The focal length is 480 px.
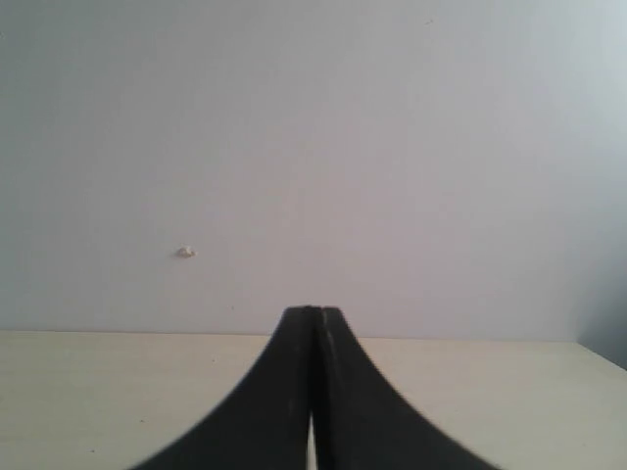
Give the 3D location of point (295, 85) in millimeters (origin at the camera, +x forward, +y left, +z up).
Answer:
(632, 21, 167)

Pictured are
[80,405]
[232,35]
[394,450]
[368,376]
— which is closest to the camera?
[394,450]

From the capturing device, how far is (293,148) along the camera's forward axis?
2.151ft

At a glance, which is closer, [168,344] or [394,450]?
[394,450]

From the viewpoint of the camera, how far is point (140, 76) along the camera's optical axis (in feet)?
1.945

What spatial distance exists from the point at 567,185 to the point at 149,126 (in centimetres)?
62.5

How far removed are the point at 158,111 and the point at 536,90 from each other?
527 millimetres

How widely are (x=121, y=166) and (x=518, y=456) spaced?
569mm

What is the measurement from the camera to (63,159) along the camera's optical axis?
1.979 feet

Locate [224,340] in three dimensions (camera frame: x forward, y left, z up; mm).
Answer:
(718, 129, -189)

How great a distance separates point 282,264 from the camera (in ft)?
2.305

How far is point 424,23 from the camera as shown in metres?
0.642

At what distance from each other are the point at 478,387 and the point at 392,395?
640mm

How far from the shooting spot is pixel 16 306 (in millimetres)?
645

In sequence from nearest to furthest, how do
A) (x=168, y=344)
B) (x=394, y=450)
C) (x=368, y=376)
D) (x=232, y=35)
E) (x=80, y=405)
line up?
1. (x=394, y=450)
2. (x=368, y=376)
3. (x=80, y=405)
4. (x=232, y=35)
5. (x=168, y=344)

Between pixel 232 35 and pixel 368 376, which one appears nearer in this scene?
pixel 368 376

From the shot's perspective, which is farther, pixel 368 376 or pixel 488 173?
pixel 488 173

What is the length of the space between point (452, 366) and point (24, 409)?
53.1cm

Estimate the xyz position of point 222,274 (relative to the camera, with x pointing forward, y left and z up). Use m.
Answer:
(0.689, 0.127, -0.088)

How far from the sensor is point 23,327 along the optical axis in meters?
0.654

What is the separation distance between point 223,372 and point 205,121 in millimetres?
327

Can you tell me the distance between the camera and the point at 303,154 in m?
0.661

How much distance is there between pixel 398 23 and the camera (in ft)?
2.083
